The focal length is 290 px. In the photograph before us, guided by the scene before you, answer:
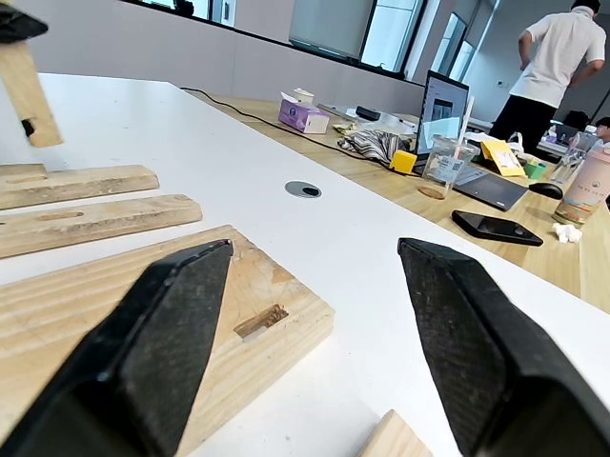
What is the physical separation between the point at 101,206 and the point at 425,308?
309 millimetres

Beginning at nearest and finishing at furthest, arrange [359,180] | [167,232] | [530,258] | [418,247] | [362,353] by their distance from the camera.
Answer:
[418,247] → [362,353] → [167,232] → [530,258] → [359,180]

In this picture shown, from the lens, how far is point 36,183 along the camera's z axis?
0.314 metres

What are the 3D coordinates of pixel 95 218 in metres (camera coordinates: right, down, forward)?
(-0.194, -0.016, 0.260)

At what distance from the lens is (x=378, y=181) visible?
66.7 centimetres

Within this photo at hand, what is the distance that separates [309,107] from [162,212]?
27.36 inches

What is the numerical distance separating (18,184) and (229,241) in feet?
1.155

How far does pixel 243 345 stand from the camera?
172mm

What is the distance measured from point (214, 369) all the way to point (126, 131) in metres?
0.519

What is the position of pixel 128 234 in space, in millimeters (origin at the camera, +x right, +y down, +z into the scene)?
(-177, -2, 280)

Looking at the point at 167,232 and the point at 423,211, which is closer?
the point at 167,232

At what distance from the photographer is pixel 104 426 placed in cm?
5.2

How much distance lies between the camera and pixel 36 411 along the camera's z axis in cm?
4.4

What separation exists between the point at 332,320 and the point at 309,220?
0.197m

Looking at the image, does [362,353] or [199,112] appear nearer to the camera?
[362,353]

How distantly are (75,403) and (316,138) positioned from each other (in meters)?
0.879

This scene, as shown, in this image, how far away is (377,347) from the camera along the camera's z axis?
9.28 inches

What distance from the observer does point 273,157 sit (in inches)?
22.87

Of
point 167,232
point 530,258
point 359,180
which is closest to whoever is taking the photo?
point 167,232

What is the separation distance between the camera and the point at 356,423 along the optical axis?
0.181 m

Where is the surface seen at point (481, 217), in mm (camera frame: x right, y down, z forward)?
(333, -37, 567)

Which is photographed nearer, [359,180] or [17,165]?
[17,165]

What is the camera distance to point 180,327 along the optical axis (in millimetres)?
69
